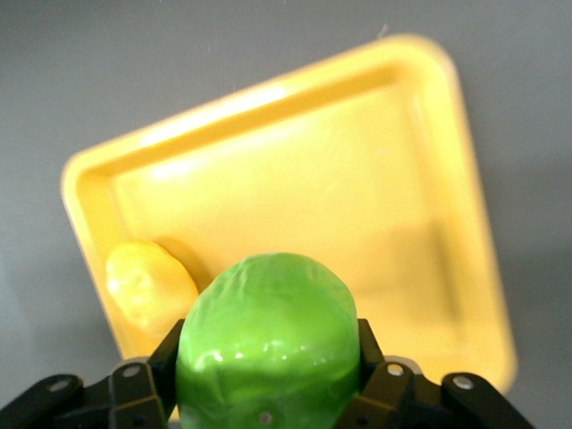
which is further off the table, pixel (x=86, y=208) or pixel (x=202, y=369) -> Pixel (x=202, y=369).
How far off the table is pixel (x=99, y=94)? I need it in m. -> 0.000 metres.
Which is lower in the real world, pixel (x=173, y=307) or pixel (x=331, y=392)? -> Pixel (x=173, y=307).
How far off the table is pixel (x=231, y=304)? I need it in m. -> 0.172 metres.
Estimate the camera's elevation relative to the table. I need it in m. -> 0.272 metres.
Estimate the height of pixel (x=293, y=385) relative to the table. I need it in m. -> 0.183 metres.
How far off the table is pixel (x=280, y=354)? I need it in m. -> 0.182 metres.
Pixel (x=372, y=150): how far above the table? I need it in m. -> 0.000 metres.
